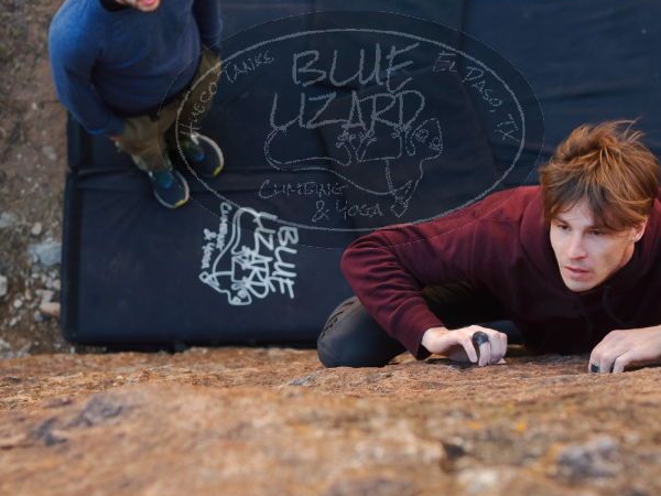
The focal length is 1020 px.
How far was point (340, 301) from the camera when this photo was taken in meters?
3.91

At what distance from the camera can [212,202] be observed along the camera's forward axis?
4081 millimetres

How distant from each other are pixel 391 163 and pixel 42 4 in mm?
2567

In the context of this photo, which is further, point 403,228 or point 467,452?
point 403,228

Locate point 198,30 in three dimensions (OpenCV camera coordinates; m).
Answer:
(-0.46, -0.76, 3.58)

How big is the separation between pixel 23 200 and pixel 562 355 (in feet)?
8.45

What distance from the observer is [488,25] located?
13.8 feet

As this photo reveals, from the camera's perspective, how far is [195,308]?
3961 millimetres

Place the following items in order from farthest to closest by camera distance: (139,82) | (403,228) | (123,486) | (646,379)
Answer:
(139,82), (403,228), (646,379), (123,486)

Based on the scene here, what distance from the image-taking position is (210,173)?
4010mm

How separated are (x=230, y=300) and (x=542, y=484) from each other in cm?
261

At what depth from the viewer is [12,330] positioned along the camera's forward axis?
4.22 meters

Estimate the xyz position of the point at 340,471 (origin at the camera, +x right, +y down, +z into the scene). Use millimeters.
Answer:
(16, 332, 1514)

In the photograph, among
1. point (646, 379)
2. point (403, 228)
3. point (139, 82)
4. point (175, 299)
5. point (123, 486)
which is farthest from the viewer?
point (175, 299)

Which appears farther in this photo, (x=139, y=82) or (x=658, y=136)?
(x=658, y=136)

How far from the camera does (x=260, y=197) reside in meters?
3.94

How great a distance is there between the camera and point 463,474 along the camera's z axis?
4.94 ft

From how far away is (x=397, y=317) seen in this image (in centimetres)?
260

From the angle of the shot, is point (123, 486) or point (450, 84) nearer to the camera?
point (123, 486)

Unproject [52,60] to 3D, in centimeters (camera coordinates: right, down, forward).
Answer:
(-87, -59, 322)

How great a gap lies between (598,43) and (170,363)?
2.18m

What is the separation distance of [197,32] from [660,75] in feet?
6.32

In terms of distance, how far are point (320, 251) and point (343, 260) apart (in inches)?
49.4
